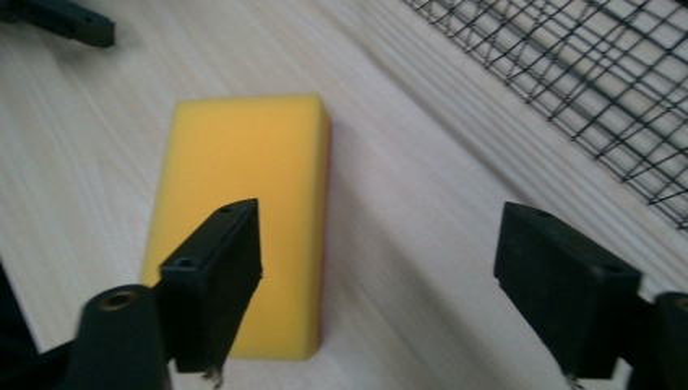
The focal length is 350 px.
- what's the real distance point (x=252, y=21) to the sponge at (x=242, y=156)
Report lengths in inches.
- 4.2 inches
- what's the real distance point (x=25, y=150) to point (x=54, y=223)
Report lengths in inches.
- 2.2 inches
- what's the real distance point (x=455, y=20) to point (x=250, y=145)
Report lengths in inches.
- 5.0 inches
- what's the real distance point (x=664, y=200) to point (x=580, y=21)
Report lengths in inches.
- 3.7 inches
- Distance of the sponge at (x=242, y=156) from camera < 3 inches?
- no
